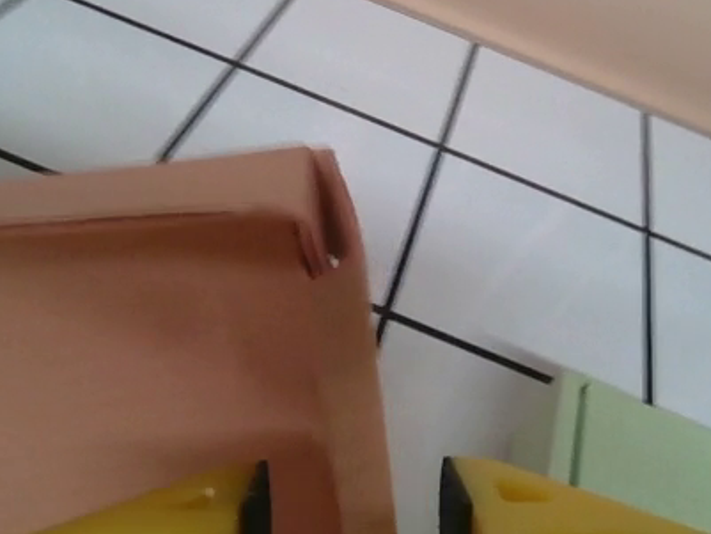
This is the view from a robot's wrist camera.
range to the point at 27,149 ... 0.25 metres.
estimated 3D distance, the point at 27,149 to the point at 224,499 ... 0.21 metres.
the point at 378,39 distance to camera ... 0.36 metres.
